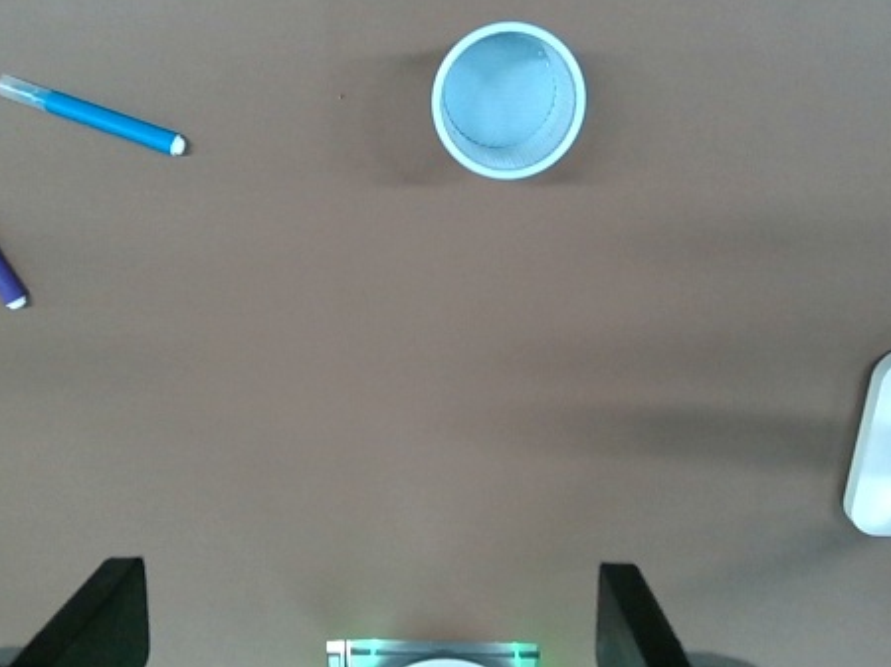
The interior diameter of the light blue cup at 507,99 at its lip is 3.2 in.
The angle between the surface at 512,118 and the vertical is 84°.
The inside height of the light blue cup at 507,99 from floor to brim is 3.6 in.
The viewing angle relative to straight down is 22°.
